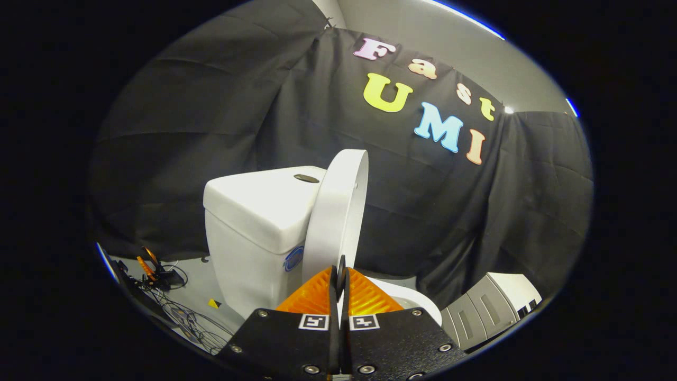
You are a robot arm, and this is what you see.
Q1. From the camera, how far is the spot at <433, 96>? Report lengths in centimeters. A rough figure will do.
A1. Roughly 93 cm

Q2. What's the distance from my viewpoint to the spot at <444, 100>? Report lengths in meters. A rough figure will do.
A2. Roughly 0.93 m

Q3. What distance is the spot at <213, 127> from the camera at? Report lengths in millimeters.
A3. Roughly 582 mm

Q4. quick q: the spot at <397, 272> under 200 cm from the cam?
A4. Yes

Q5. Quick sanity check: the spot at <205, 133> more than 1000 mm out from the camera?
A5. No

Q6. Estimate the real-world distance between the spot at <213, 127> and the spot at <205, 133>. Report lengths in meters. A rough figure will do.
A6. Roughly 0.05 m

